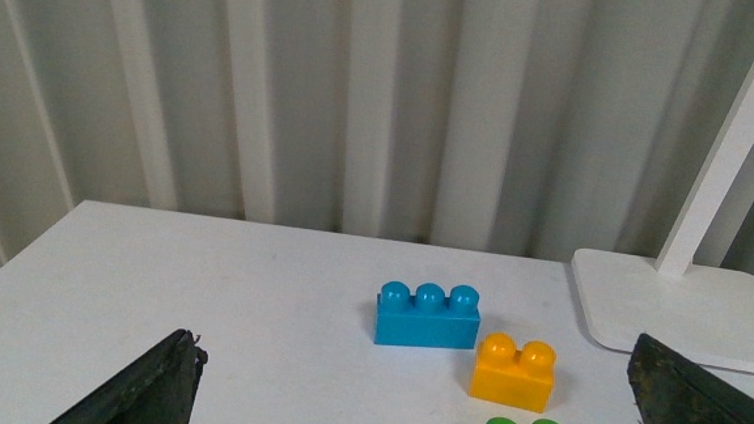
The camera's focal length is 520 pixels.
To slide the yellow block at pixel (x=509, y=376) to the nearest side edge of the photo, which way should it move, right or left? right
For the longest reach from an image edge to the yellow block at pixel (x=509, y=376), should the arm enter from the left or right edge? left
